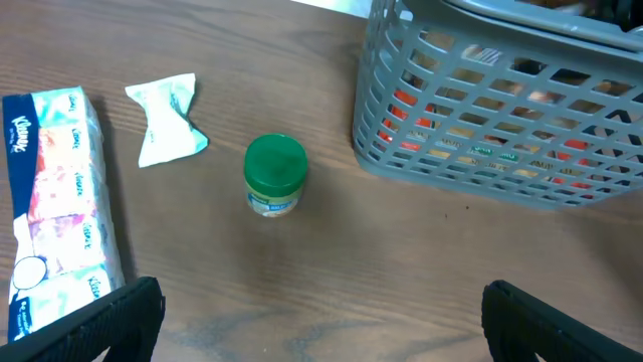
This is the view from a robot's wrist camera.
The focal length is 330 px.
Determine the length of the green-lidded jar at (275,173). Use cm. 9.6cm
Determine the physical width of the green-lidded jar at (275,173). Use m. 0.062m
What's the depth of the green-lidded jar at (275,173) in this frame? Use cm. 33.1cm
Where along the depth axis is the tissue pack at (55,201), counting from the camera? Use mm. 304mm
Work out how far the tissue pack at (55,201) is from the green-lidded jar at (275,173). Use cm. 20.8cm
